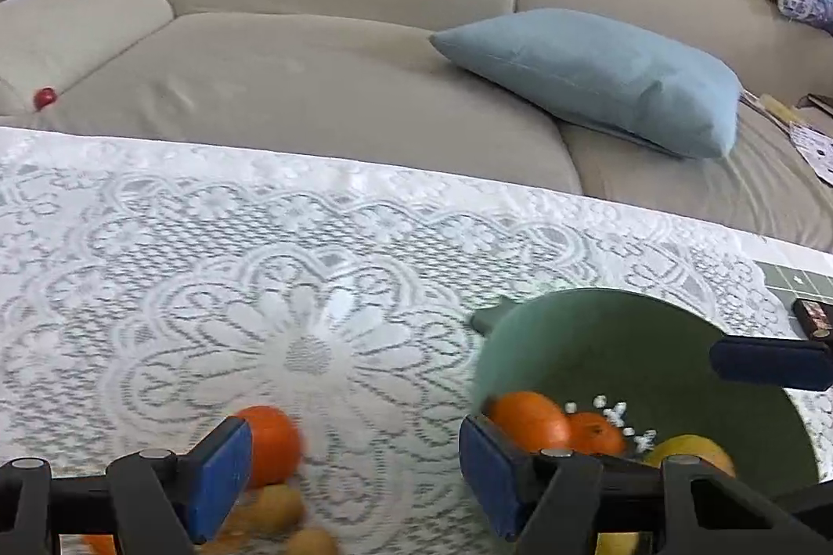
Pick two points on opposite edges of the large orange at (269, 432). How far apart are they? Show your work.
Actual span ≈ 4.0 cm
Edge pixels: (264, 405), (279, 483)
Span in the image = sqrt((279 - 264)^2 + (483 - 405)^2) = 79 px
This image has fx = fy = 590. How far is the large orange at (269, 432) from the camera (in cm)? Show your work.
Distance from the camera = focal length * actual span / span in the image = 590 * 4.0 / 79 = 29.9 cm
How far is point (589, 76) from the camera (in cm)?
70.5
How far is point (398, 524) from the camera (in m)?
0.28
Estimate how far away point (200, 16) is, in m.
1.08
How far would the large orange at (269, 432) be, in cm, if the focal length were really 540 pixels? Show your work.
Distance from the camera = focal length * actual span / span in the image = 540 * 4.0 / 79 = 27.3 cm
